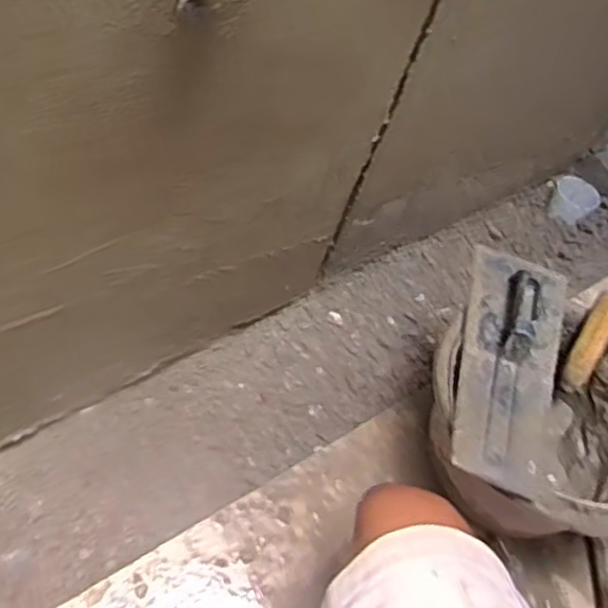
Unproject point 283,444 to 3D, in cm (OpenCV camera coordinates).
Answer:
(-3.6, 18.3, 99.2)

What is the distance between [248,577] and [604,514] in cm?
38.2

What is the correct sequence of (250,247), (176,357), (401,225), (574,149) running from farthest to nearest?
(574,149)
(401,225)
(176,357)
(250,247)

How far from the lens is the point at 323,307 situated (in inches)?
43.66

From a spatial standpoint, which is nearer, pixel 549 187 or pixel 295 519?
pixel 295 519

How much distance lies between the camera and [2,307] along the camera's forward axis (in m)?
0.63

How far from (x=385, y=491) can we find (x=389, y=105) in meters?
0.40

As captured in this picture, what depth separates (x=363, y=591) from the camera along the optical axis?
0.64 m

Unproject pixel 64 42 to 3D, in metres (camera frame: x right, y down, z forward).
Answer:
(-0.160, -0.174, 0.401)

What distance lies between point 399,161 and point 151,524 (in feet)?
1.84

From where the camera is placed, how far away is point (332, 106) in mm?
677

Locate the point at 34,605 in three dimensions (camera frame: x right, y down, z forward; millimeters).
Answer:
(-324, 346, 834)

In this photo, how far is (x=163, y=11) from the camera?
435mm

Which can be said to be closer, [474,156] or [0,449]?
[0,449]

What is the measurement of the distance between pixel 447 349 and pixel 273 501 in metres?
0.28

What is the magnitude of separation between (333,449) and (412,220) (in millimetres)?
376

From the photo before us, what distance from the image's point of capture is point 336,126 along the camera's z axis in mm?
714

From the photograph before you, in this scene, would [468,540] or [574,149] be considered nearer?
[468,540]

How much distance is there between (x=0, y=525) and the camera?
84.8 centimetres

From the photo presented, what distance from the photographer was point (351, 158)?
793 mm

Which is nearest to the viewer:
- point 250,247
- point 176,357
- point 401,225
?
point 250,247

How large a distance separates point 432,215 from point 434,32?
1.582 feet

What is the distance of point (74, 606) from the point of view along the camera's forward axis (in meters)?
0.78
